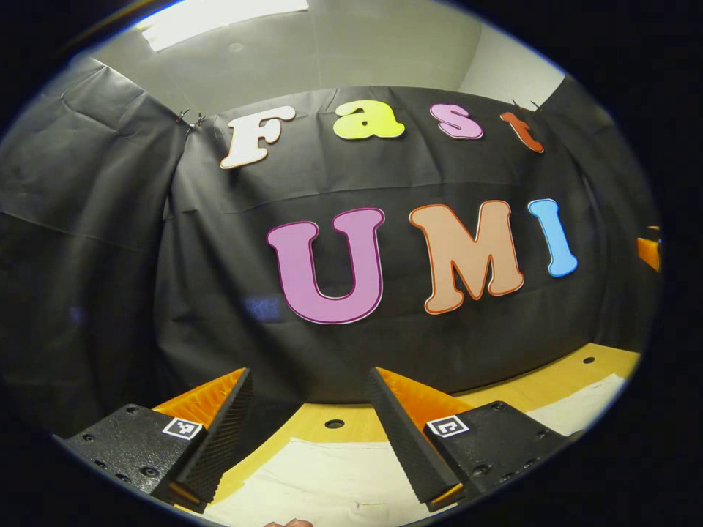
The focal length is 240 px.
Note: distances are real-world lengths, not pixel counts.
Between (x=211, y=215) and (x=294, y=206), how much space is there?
0.244 meters

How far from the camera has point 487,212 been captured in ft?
1.854

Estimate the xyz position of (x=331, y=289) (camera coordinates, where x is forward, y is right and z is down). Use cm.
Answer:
(54.8, -4.7, 7.0)

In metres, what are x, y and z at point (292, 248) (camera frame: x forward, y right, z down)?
(0.555, -0.143, -0.042)

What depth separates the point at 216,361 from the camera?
1.711 ft

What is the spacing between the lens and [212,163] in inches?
22.98

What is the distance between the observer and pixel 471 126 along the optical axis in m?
0.655

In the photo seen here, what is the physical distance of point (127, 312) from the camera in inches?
15.79

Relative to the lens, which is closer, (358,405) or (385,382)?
(385,382)

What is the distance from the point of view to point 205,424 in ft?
0.193

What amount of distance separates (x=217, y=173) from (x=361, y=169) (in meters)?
0.431

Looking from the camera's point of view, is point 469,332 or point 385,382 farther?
point 469,332

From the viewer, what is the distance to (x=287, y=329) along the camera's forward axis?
55.4 cm

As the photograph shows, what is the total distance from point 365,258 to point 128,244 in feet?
2.112

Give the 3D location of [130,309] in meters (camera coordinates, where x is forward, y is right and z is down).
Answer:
(0.413, -0.591, 0.142)

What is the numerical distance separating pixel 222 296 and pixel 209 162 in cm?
48.4

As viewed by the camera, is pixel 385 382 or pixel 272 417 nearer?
pixel 385 382

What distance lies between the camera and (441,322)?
0.533 m

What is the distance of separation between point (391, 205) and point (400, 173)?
121 millimetres

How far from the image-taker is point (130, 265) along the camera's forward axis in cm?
42.6

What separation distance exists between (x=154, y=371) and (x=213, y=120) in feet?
3.340
